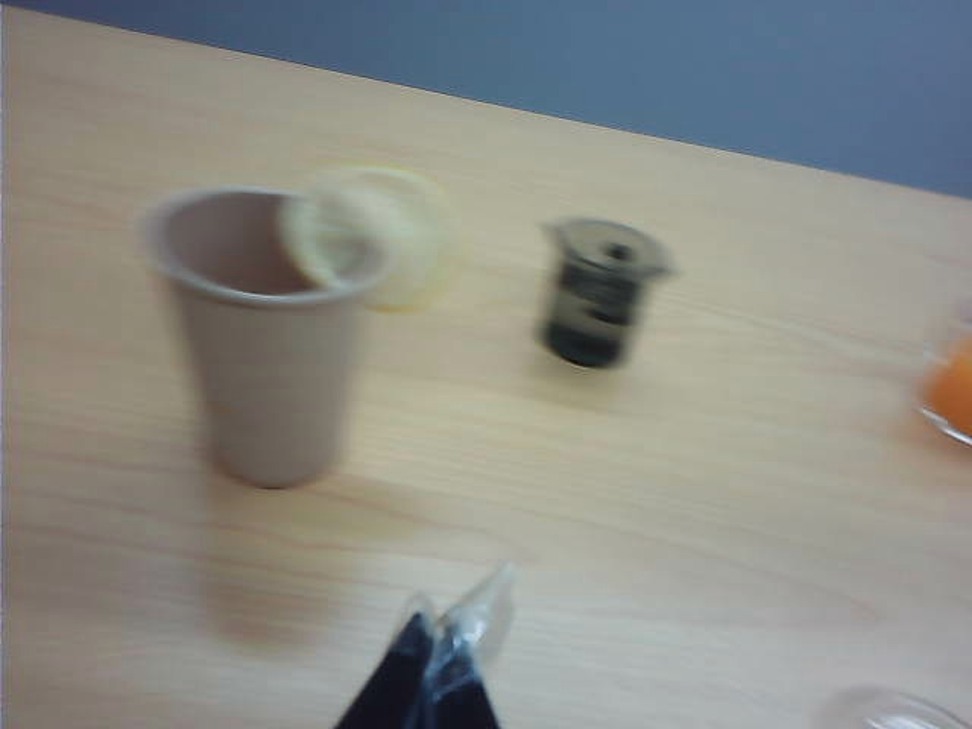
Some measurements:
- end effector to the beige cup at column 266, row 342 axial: 12.4 cm.
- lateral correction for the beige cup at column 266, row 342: Left.
